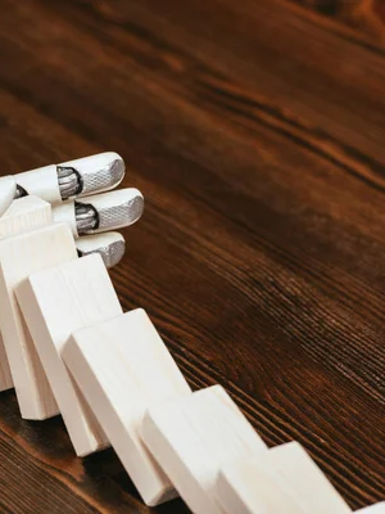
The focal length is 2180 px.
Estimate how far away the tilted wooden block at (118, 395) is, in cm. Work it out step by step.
Opposite edges: (78, 330), (175, 497)
Real span ≈ 7.0 cm
Span in the image = √((175 − 78)² + (497 − 330)²) = 193 px
Distance = focal length × real span / span in the image = 2180 × 7.0 / 193 = 79.1 cm
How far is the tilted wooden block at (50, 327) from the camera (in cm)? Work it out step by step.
Opposite edges: (39, 272), (107, 446)
Real span ≈ 6.9 cm
Span in the image = √((107 − 39)² + (446 − 272)²) = 187 px
Distance = focal length × real span / span in the image = 2180 × 6.9 / 187 = 80.4 cm
